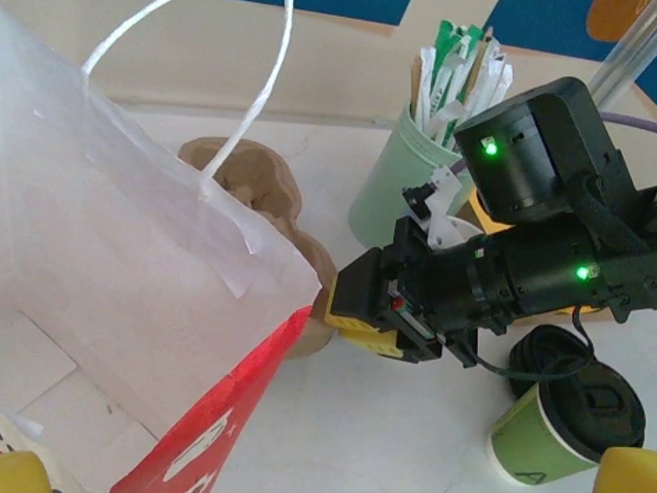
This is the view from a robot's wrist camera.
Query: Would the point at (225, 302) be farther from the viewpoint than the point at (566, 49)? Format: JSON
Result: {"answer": false}
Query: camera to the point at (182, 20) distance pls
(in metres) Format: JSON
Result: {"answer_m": 0.61}
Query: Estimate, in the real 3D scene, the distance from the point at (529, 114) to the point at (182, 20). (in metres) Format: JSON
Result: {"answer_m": 0.46}
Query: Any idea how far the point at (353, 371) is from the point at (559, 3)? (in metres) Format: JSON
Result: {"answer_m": 0.59}
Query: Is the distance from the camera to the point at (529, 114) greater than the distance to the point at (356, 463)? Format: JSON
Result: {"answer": false}
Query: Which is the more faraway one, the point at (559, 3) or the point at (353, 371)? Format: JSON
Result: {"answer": "point at (559, 3)"}
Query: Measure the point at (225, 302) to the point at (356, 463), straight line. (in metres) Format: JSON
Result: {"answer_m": 0.25}
